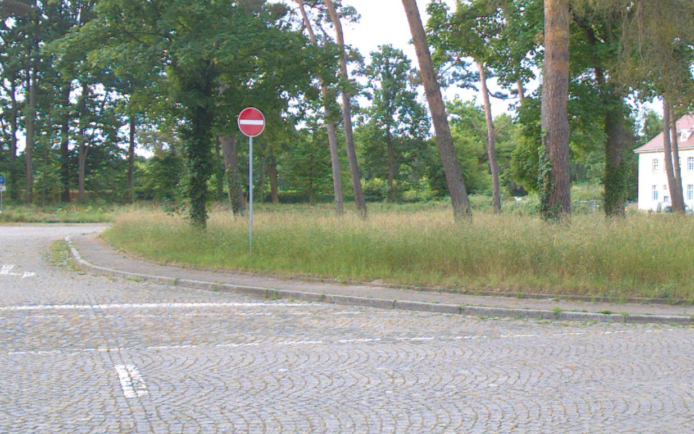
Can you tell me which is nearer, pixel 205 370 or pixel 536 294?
pixel 205 370

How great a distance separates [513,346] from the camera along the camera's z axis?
32.7 feet

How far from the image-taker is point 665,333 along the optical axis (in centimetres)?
1099

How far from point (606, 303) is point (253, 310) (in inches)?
217

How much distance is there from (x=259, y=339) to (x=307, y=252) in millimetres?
7768

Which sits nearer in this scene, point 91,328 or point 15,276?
point 91,328

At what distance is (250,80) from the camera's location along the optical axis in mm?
27447

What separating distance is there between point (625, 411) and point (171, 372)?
158 inches

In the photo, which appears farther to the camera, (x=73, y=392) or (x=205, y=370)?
(x=205, y=370)

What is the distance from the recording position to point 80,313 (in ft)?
41.8

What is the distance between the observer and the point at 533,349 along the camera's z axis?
388 inches

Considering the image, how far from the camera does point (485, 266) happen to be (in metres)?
15.9

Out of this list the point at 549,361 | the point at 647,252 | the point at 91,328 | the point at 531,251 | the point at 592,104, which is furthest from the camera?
the point at 592,104

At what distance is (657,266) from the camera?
1484 cm

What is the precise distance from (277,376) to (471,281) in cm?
793

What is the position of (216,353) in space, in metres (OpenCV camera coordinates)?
(-1.32, 1.33, 9.41)

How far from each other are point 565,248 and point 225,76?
14150 millimetres

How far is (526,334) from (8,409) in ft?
20.8

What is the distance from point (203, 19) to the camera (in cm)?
2347

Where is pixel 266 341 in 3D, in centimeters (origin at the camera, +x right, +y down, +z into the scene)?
(-90, 133, 1029)

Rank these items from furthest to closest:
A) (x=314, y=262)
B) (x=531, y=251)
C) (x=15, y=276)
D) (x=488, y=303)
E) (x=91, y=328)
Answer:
(x=15, y=276) > (x=314, y=262) > (x=531, y=251) > (x=488, y=303) > (x=91, y=328)

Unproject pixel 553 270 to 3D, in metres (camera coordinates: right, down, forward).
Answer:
(3.54, 0.87, 15.41)

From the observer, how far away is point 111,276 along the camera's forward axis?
20124 mm
